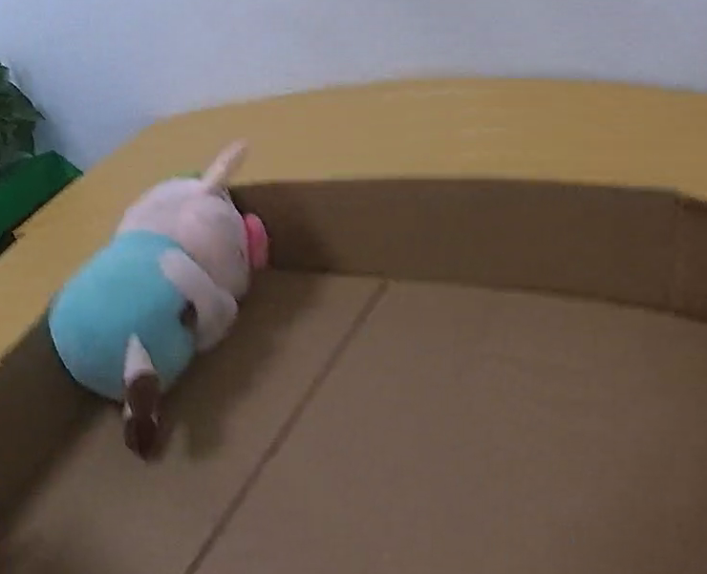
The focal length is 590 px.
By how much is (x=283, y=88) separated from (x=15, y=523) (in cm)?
81.2

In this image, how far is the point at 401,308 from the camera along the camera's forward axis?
0.39 m

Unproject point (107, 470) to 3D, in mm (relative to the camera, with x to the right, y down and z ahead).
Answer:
(-156, 109, 332)

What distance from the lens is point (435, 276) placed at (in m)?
0.40

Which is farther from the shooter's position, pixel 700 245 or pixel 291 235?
pixel 291 235

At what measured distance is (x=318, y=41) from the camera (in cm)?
87.7

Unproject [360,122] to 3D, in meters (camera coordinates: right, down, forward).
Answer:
(0.010, -0.212, 0.731)

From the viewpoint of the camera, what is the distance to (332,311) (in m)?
0.41

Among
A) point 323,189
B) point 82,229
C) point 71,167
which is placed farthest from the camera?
point 71,167

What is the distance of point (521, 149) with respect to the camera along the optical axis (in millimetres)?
573

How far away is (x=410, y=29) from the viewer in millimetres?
809

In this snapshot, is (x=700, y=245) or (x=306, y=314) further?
(x=306, y=314)

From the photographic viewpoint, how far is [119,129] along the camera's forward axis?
1.14 metres

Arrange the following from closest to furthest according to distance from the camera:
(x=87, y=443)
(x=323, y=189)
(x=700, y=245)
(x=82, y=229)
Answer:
(x=700, y=245) < (x=87, y=443) < (x=323, y=189) < (x=82, y=229)

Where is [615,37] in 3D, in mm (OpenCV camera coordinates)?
(345, -359, 691)

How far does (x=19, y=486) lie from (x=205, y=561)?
170 mm

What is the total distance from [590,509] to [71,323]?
12.07 inches

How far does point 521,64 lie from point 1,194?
3.447 ft

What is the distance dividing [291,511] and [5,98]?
3.992 feet

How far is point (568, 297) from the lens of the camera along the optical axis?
14.23 inches

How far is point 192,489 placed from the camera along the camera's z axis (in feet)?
1.00

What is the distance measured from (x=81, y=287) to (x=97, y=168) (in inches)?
26.70
